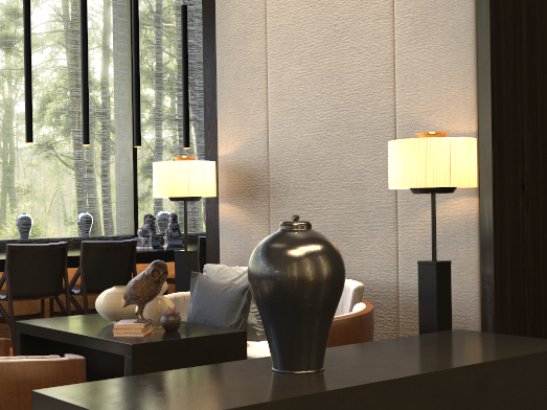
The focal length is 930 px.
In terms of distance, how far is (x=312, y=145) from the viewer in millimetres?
5041

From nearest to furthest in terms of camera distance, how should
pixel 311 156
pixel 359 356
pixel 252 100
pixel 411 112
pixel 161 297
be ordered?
pixel 359 356
pixel 161 297
pixel 411 112
pixel 311 156
pixel 252 100

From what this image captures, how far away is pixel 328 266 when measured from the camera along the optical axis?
285cm

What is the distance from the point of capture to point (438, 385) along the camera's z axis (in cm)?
293

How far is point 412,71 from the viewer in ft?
14.8

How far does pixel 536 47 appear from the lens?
172 inches

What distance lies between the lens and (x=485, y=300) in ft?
13.8

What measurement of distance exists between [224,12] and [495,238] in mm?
2343

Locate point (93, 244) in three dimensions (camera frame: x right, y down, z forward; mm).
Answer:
(-1289, 281, 6564)

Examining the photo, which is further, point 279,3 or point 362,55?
point 279,3

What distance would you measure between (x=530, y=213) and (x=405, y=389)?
1.77 metres

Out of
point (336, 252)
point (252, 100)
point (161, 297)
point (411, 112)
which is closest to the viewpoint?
point (336, 252)

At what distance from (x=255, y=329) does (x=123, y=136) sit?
4.88 m

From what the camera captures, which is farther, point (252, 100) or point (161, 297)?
point (252, 100)

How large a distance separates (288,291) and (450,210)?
173 centimetres

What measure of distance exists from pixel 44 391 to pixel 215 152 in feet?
10.5

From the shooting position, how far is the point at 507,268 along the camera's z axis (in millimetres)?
4204

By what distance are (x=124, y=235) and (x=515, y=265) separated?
218 inches

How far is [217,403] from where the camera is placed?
245cm

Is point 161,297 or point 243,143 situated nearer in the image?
point 161,297

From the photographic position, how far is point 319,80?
4.99 metres

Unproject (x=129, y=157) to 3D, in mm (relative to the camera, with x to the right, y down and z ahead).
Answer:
(-1443, -475, 9180)

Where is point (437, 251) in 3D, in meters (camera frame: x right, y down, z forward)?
(0.77, 0.22, 4.40)
